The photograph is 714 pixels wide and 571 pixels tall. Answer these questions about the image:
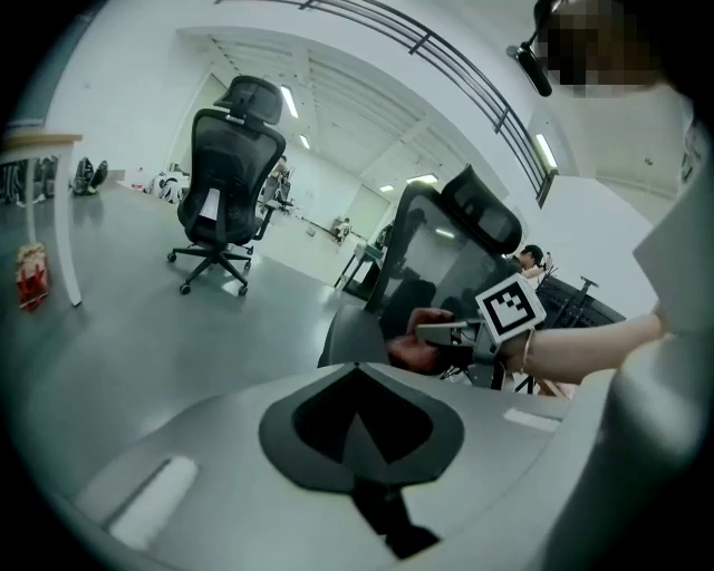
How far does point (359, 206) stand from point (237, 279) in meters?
5.031

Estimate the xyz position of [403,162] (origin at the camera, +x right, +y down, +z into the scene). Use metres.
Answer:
(1.006, -2.558, 3.039)

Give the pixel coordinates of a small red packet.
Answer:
(32, 274)

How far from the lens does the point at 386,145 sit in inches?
108.89

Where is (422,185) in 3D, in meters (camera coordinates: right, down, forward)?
(0.183, -0.268, 0.407)

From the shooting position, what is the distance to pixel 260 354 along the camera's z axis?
75.5cm

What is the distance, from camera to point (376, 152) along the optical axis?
322.4cm

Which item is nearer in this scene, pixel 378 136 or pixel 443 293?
pixel 443 293

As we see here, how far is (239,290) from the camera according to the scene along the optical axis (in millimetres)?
1014

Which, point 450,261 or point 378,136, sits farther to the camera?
point 378,136

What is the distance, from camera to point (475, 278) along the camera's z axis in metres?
0.501

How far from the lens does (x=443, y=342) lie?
0.730 ft

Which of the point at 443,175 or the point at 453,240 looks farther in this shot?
the point at 443,175

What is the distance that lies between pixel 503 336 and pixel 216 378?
2.962 ft

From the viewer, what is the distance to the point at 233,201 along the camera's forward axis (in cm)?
71.6

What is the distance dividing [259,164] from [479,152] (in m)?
2.247

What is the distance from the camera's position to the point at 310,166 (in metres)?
4.986

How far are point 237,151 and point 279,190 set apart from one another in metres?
5.337

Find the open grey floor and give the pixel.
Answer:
[135,334]
